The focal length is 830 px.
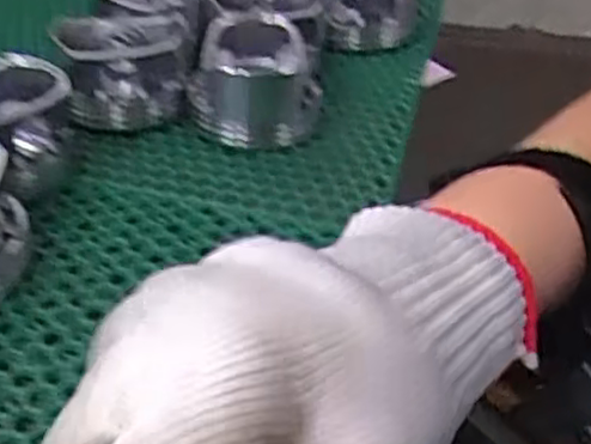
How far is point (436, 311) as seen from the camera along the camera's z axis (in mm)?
199

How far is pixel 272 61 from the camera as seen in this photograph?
1.628ft

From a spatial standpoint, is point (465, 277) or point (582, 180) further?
point (582, 180)

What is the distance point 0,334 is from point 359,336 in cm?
21.0

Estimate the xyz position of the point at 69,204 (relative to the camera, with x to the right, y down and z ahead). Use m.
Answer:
(-0.113, -0.009, 0.411)

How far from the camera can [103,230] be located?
39.3 cm

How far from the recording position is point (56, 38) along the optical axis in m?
0.452

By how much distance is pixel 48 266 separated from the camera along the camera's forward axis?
37.2cm

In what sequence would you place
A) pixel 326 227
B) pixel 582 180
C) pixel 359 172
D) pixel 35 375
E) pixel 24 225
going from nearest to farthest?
pixel 582 180 < pixel 35 375 < pixel 24 225 < pixel 326 227 < pixel 359 172

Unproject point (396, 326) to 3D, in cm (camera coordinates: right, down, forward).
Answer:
(2.3, 2.3, 18.7)

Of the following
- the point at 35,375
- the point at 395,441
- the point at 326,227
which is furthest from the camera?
the point at 326,227

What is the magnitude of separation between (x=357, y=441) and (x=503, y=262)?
0.078 m

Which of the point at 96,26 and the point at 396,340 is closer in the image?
the point at 396,340

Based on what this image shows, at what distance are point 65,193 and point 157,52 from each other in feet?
0.327

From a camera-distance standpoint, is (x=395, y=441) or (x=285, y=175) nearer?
(x=395, y=441)

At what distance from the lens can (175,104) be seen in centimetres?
47.3

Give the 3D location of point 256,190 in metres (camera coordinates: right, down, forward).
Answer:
(-0.020, -0.016, 0.434)

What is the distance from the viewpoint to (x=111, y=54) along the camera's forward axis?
1.502ft

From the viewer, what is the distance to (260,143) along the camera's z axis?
45.7 centimetres

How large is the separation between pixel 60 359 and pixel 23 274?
55mm

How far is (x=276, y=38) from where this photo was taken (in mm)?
493

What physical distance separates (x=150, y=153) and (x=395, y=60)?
0.200 m

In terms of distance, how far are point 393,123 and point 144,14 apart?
0.542 ft
